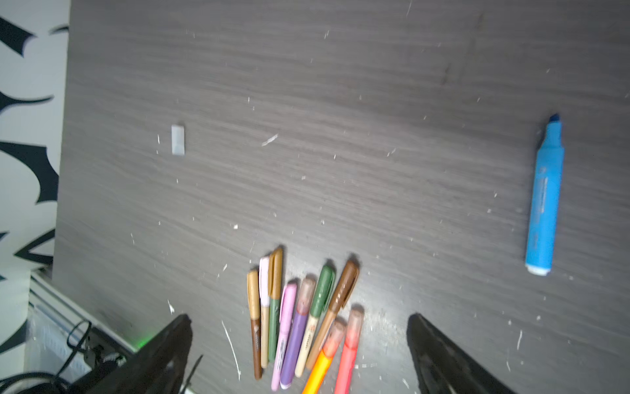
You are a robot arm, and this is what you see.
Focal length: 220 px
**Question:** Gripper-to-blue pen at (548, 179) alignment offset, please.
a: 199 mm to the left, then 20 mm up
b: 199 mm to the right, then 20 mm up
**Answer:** b

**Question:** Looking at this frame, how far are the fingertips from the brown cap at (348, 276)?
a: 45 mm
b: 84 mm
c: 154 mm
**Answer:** c

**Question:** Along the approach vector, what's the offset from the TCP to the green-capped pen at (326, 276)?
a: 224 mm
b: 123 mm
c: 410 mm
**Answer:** b

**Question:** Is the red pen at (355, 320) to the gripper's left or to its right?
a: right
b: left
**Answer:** a

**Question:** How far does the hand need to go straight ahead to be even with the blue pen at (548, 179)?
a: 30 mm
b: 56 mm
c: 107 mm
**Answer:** c

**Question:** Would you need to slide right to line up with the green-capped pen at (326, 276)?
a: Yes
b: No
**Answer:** a

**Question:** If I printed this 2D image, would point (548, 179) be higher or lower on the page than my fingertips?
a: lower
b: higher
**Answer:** b

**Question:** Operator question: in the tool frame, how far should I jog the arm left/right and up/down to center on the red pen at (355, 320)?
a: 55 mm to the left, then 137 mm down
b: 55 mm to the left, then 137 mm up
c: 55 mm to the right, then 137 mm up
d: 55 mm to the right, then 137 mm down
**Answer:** d

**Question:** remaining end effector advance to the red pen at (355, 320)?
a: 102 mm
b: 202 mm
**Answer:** a

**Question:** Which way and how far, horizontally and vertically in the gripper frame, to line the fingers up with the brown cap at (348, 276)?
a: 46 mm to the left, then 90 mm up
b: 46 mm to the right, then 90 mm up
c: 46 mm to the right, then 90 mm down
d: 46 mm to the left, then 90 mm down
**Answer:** c

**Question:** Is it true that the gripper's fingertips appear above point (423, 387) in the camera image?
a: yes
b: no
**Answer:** a

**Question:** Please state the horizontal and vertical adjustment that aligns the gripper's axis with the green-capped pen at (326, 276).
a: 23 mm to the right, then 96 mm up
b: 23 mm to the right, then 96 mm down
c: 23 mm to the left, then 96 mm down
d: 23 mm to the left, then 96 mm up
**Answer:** b

